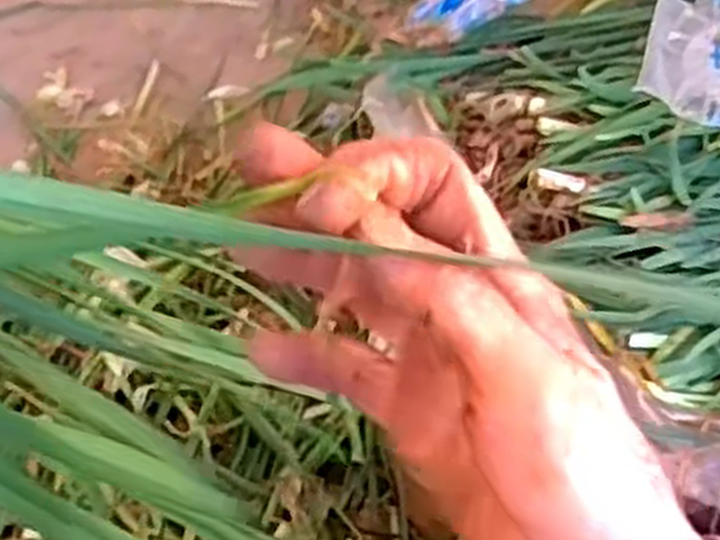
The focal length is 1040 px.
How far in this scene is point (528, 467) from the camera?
0.23 metres

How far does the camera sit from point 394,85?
63.5 centimetres

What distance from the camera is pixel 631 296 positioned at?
462 mm

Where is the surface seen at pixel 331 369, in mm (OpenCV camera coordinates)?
(-6, 29, 302)

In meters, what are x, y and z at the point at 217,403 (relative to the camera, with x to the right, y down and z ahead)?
(-0.108, 0.110, 0.860)

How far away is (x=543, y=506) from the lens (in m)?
0.23

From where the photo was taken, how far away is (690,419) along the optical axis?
0.45 meters

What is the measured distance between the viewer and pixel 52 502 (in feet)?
1.10

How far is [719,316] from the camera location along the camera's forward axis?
1.502 feet

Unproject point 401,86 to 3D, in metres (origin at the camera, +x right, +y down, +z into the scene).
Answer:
(0.029, -0.107, 0.633)

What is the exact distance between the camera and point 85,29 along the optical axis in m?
1.31

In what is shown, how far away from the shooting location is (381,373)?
0.996 feet
